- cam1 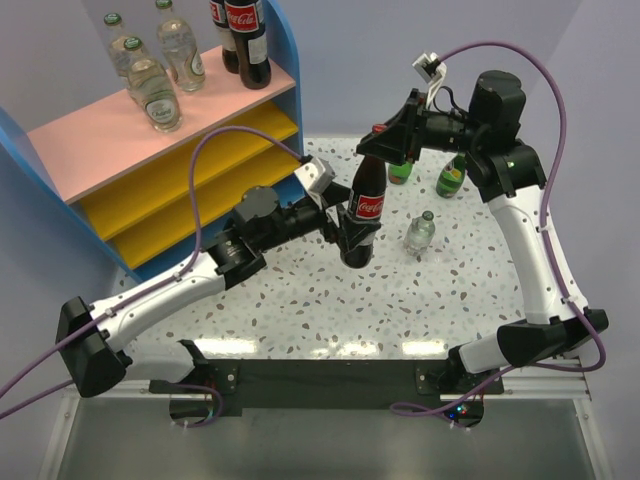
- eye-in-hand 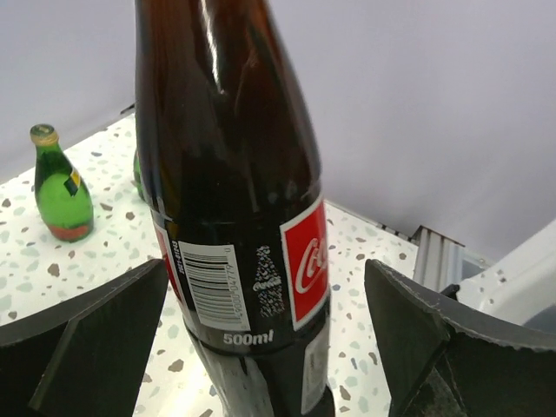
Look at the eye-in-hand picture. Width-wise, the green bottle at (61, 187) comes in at 2.4 in.
